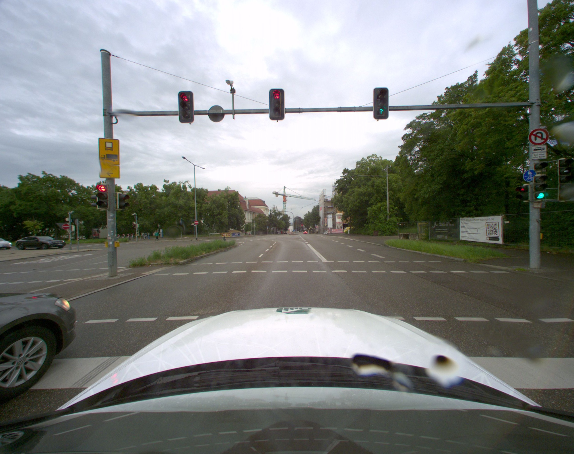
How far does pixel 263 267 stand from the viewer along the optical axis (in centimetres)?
839

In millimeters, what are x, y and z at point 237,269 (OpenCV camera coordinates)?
(-1993, 1597, 7948)

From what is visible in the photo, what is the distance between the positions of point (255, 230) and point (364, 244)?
49.8 m

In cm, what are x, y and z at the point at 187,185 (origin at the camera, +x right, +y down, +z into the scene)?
(-2552, -980, 5288)

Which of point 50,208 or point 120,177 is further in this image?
point 50,208

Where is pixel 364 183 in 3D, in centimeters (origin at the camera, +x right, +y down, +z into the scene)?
(1350, -761, 3937)

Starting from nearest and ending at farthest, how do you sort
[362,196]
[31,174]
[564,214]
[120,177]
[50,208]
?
1. [120,177]
2. [564,214]
3. [362,196]
4. [31,174]
5. [50,208]

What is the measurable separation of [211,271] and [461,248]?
11.9m

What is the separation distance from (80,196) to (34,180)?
26.7ft

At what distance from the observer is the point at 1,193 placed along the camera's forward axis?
42.7 m

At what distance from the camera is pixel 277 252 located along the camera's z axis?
1336cm

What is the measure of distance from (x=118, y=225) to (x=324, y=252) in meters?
51.5

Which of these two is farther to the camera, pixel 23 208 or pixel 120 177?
pixel 23 208

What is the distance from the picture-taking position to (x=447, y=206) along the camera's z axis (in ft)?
59.5

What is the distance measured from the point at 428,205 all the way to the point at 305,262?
14.8m

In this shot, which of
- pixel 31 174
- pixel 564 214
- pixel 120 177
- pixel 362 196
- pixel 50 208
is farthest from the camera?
pixel 50 208

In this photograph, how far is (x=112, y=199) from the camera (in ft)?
169

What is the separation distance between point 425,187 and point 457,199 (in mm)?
2744

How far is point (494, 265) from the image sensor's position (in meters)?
8.53

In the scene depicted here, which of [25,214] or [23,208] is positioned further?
[25,214]

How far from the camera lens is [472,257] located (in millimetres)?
9657

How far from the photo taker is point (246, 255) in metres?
12.4

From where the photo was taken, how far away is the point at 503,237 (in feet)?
43.7
